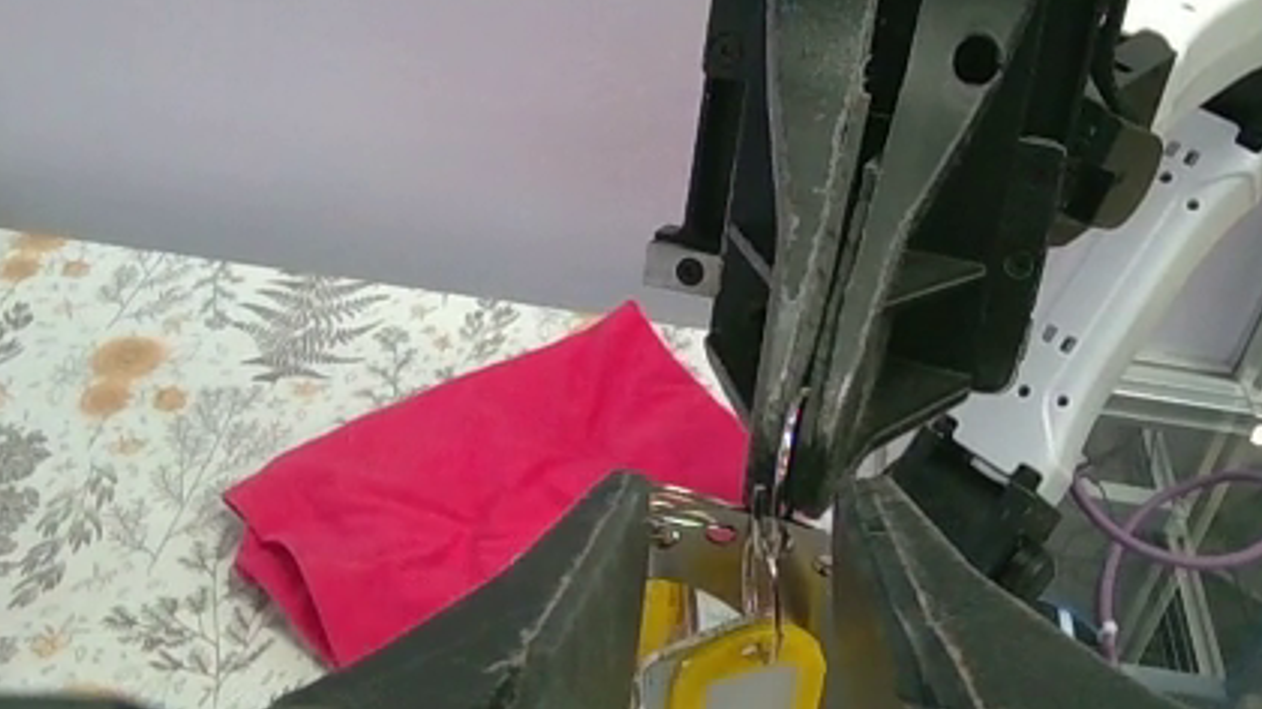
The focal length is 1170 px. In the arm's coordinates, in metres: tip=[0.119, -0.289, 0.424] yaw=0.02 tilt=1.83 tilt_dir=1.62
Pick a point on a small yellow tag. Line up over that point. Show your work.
Small yellow tag: at (743, 698)
Where the gripper would land: (714, 632)
Gap right in the image ~ 0.005 m
Gap up in the image ~ -0.002 m
Image right, in the arm's axes = (cos(yaw), sin(yaw)) = (cos(0.02), sin(0.02)) = (1.000, 0.020)
Image up, in the arm's axes = (-sin(yaw), cos(yaw)) = (-0.020, 1.000)
Move = gap right * image right + gap up * image up = 0.005 * (1.000, 0.020) + (-0.002) * (-0.020, 1.000) = (0.005, -0.002) m
Target = tip + move = (0.119, -0.289) + (0.005, -0.002) = (0.124, -0.291) m
Length of the move = sqrt(0.005**2 + (-0.002)**2) = 0.005 m
Lined up before moving (within 0.02 m)? 0.005 < 0.02, so yes
